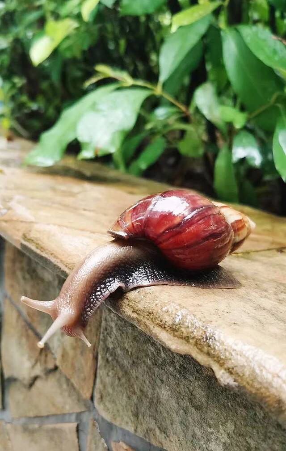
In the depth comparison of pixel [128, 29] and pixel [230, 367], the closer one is pixel [230, 367].
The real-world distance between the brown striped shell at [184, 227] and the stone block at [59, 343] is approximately 14 cm.
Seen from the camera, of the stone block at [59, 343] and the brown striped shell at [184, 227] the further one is the stone block.
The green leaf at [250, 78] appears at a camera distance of 46 cm.
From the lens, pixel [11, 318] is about 47 cm away.
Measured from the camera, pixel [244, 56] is 46 cm away.
